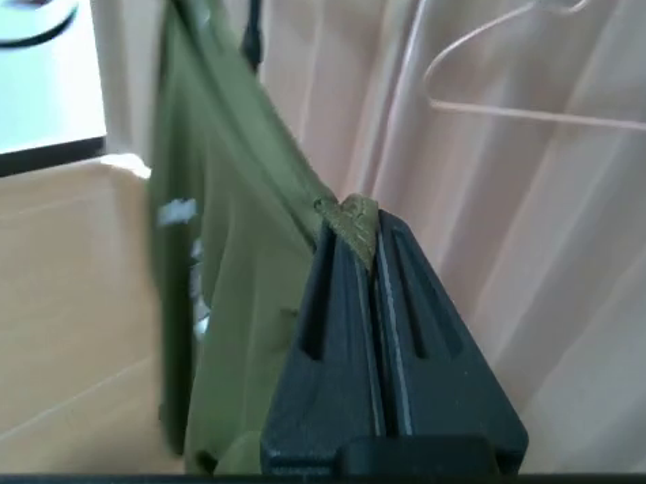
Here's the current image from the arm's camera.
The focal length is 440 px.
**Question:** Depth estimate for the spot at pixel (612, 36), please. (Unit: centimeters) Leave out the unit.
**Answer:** 56.6

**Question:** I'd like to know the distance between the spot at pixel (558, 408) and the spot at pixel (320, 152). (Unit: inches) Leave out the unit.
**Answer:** 28.0

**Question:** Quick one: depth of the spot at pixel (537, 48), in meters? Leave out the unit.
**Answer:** 0.632

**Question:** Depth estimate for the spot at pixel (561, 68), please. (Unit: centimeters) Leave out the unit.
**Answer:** 62.1

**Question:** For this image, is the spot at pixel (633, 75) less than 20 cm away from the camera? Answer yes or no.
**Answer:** no

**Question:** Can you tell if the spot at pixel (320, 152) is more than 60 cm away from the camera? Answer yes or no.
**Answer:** yes

